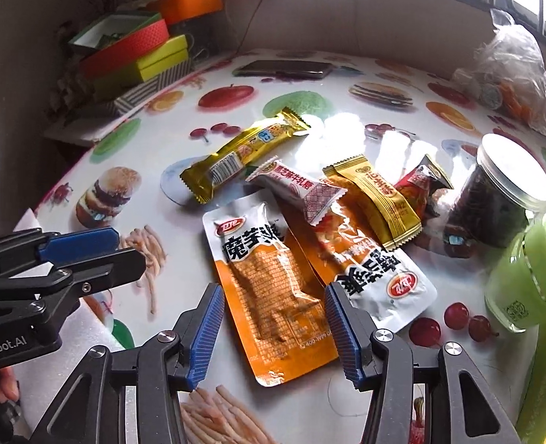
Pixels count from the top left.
Question: Is the gold bar located at [241, 157] nearer to the point the photo was taken from than the yellow sachet located at [372, 200]?
Answer: nope

Question: Is the table located at [312, 403] nearer to the point the photo was taken from than the red packet located at [420, 185]?
Answer: yep

Question: Is the pink-and-white nougat bar located at [297, 189] nearer to the point the photo was taken from than the phone located at [285, 68]?
Answer: yep

Question: Is the spot at pixel [383, 150] nearer to the point the photo was taken from than the spot at pixel [461, 108]?
Answer: yep

Question: Is the spot at pixel [205, 246] nearer to the point the photo was taken from than the spot at pixel [200, 357]?
Answer: nope

Question: Is the spot at pixel [141, 324] nearer to the point the photo was taken from than the spot at pixel [283, 155]?
Answer: yep

Question: The spot at pixel [257, 259] is how far from the camera? Answer in a sentence.
Answer: The distance from the camera to the spot at pixel [257, 259] is 5.6 inches.

Question: Estimate how far the phone located at [285, 68] lies from the spot at pixel [257, 259] in the physical scene. Answer in a sentence.
Answer: The Euclidean distance from the spot at pixel [257, 259] to the phone located at [285, 68] measures 14.1 inches.

